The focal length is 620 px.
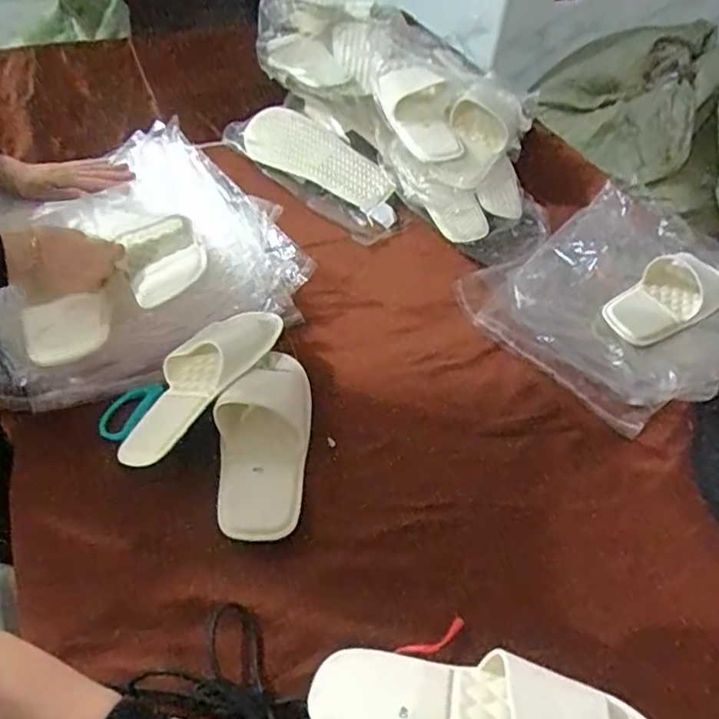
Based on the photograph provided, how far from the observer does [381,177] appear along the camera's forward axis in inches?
36.69

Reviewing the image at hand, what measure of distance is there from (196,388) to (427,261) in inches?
15.31

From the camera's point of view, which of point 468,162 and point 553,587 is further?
point 468,162

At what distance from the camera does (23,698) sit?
1.040 feet

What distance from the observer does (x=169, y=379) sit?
0.70 m

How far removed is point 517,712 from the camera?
0.43 m

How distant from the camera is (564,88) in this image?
68.55 inches

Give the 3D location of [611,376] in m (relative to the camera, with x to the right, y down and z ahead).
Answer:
(0.301, 0.020, 0.737)

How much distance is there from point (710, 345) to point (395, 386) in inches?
15.12

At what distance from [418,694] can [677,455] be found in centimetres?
40.0

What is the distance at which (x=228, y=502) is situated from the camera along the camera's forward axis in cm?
58.2

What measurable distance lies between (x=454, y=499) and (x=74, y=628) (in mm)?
377

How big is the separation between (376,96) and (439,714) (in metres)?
0.82

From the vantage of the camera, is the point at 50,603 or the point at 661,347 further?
the point at 661,347

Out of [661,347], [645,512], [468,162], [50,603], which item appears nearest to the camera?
[50,603]

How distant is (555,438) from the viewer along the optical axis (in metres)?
0.70

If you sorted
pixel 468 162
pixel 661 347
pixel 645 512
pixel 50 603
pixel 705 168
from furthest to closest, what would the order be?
1. pixel 705 168
2. pixel 468 162
3. pixel 661 347
4. pixel 645 512
5. pixel 50 603

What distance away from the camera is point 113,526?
0.60 metres

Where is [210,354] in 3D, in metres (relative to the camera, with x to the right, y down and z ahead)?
(-0.172, -0.006, 0.712)

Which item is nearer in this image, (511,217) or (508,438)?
(508,438)

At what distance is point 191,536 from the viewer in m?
0.59

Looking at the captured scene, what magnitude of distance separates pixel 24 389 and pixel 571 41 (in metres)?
1.75

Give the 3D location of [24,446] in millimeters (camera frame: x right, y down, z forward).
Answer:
(-367, 95, 676)
